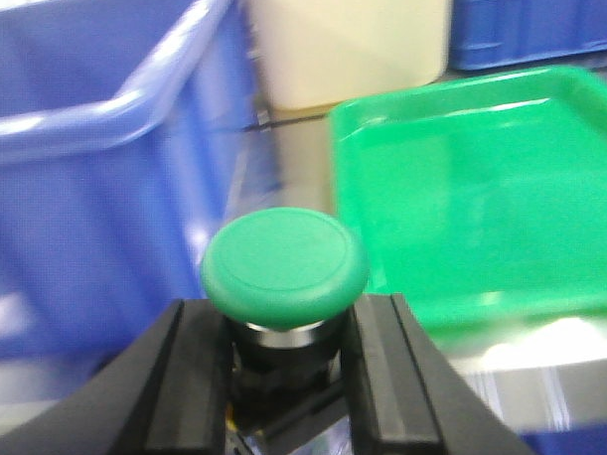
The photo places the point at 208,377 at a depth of nine centimetres.
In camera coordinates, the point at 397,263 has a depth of thirty-six centimetres.
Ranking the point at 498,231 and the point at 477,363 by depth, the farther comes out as the point at 498,231.
